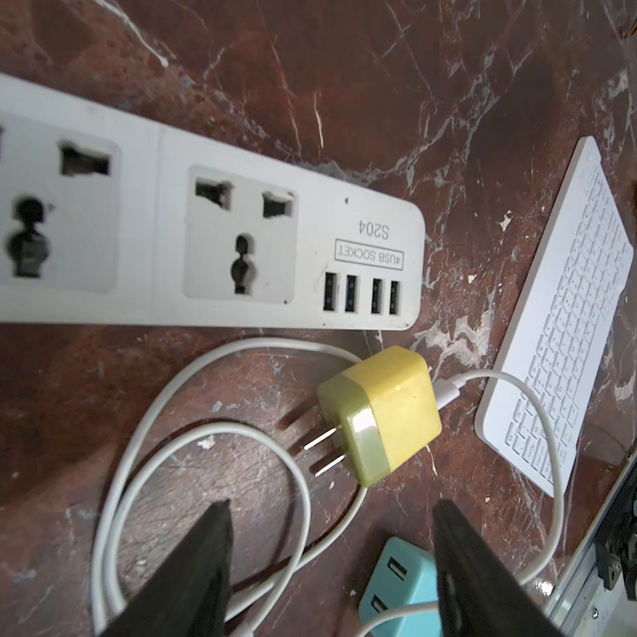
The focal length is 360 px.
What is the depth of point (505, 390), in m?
0.241
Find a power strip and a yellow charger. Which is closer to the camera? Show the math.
Power strip: pixel (24, 204), depth ≈ 7.8 cm
Yellow charger: pixel (378, 401), depth ≈ 14.2 cm
Comparison: 7.8 < 14.2
Closer to the camera: power strip
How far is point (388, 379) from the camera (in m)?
0.146
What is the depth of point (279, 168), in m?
0.110
